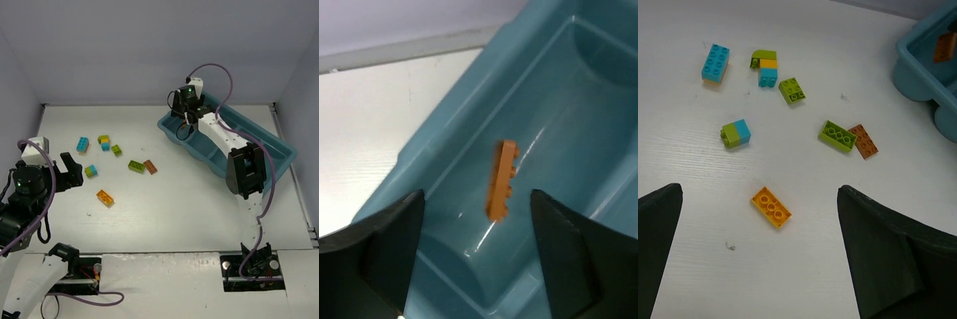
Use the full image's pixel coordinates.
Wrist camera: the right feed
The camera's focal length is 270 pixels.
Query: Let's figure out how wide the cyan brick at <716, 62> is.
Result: 0.035 m.
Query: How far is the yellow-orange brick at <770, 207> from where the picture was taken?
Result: 0.425 m.
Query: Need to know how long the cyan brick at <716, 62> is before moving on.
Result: 0.067 m.
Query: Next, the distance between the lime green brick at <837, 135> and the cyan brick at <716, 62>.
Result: 0.249 m.
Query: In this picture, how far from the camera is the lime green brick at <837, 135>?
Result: 0.485 m.
